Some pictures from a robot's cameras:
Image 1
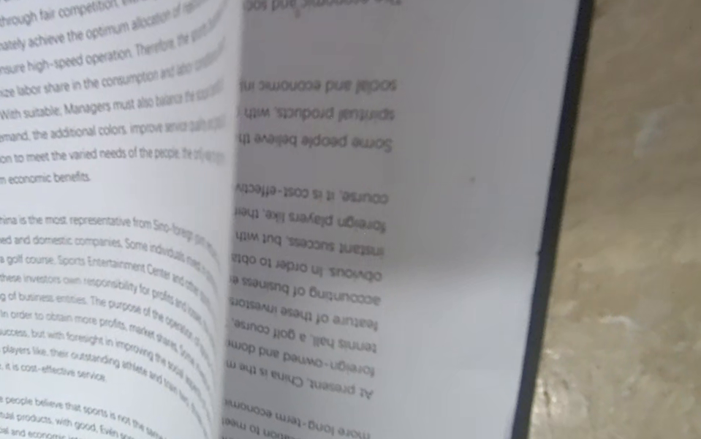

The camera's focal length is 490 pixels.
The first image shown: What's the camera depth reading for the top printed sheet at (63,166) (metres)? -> 0.136 m.
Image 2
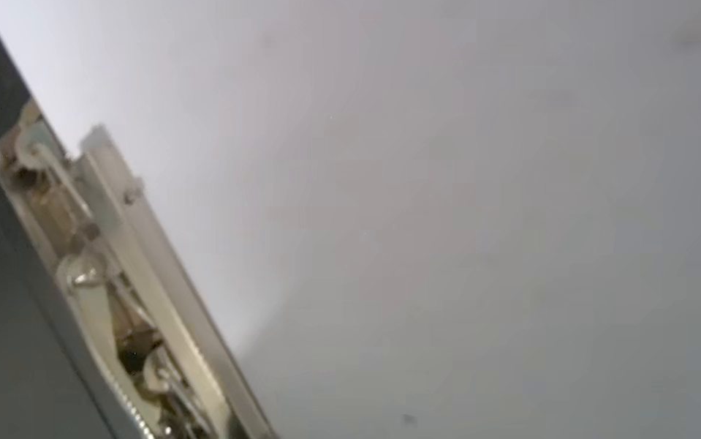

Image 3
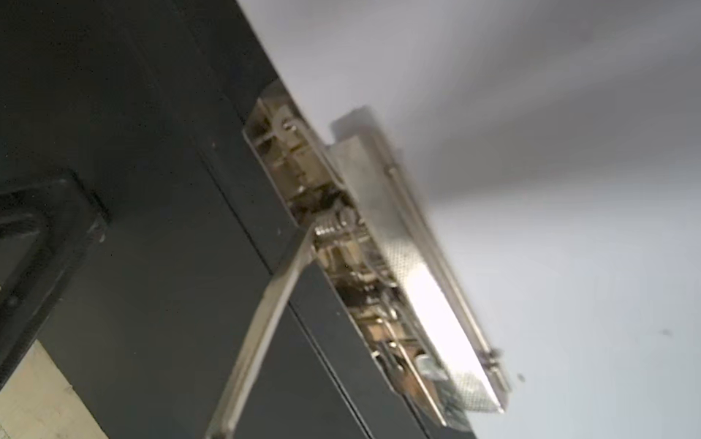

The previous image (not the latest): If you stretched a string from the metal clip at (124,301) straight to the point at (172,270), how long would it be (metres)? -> 0.015 m.
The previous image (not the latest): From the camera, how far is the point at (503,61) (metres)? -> 0.052 m.
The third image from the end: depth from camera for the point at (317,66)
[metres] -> 0.128 m.
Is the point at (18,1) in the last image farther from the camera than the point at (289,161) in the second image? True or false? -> True.
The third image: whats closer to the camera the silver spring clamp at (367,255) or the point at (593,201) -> The point at (593,201).
